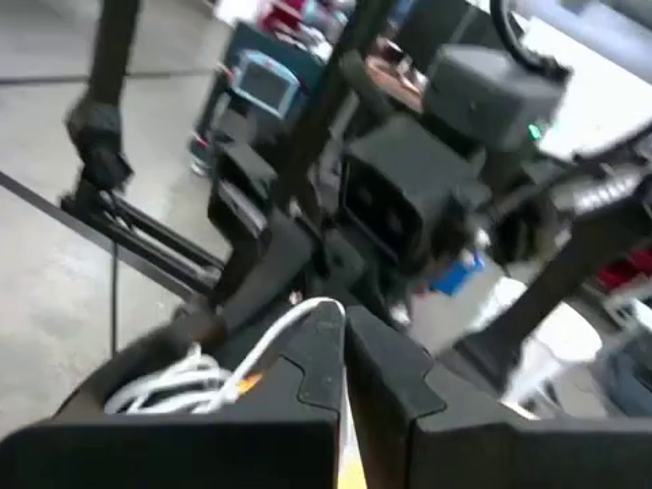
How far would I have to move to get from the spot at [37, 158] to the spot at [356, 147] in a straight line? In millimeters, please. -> 2184 mm
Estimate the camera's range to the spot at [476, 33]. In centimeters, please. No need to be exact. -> 362 cm
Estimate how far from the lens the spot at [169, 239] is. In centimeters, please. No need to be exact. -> 66 cm
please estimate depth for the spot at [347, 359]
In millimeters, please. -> 91 mm
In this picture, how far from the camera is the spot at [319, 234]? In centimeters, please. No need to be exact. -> 21 cm
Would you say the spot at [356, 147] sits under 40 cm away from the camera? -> yes
